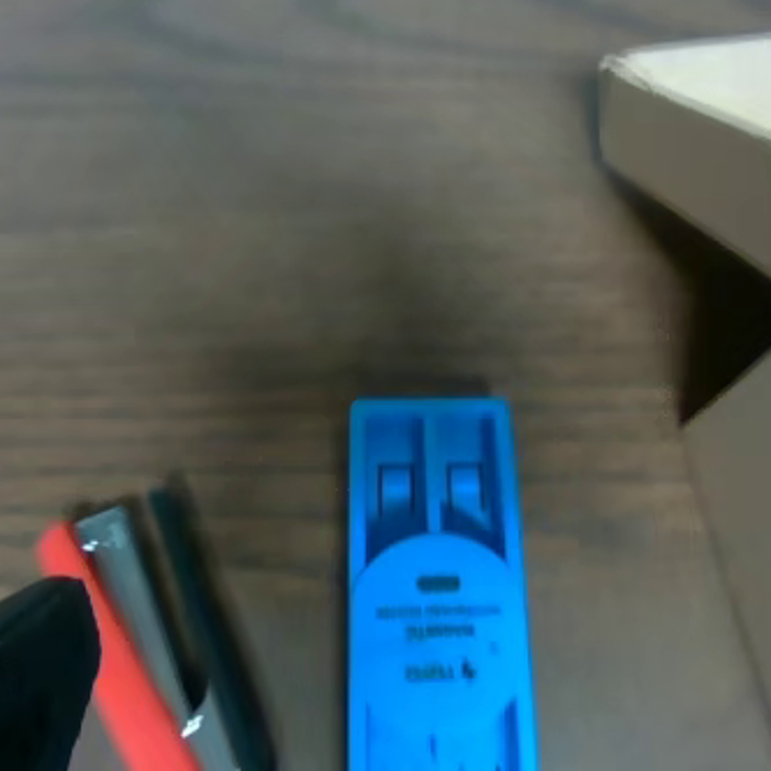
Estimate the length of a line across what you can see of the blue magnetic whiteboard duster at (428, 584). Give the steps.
Actual size ≈ 5.0 cm
Opposite edges: (350, 584), (522, 584)
Size in the image = 522 - 350 = 172 px
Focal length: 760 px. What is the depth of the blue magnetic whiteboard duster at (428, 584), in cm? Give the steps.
Distance from the camera = focal length × actual size / size in the image = 760 × 5.0 / 172 = 22.1 cm
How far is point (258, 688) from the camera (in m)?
0.230
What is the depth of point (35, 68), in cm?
31.6
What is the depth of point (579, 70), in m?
0.333
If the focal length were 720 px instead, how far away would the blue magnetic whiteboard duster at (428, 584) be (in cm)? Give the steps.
Distance from the camera = focal length × actual size / size in the image = 720 × 5.0 / 172 = 20.9 cm
